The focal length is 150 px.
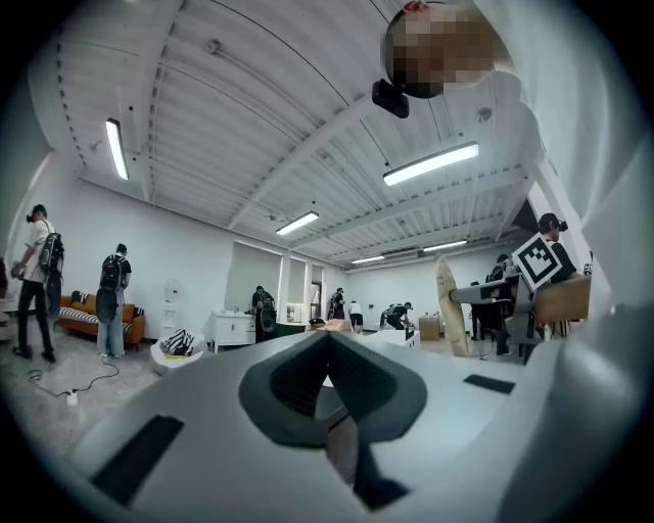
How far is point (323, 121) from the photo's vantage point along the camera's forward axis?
4.287 ft

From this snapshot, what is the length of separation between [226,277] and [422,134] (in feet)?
14.161

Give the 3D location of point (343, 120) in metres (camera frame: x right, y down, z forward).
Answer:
(0.155, -1.302, 1.149)

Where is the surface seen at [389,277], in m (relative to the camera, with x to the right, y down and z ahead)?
(2.119, 0.624, 4.997)

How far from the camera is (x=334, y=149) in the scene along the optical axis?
65.40 inches

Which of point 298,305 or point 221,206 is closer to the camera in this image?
point 221,206

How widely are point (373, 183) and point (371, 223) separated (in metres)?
0.924

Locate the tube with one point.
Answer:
(447, 305)

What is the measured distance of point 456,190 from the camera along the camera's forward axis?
6.459ft

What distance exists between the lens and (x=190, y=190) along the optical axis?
6.986 ft

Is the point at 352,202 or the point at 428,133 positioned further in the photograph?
the point at 352,202

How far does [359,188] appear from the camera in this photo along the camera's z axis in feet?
7.646

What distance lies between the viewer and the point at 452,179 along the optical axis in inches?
73.92

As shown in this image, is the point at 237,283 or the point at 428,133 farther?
the point at 237,283

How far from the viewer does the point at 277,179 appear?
1.888m

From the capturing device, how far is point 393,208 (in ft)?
8.751

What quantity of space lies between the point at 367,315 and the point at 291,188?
4.657 m

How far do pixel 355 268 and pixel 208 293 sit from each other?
4.368 meters
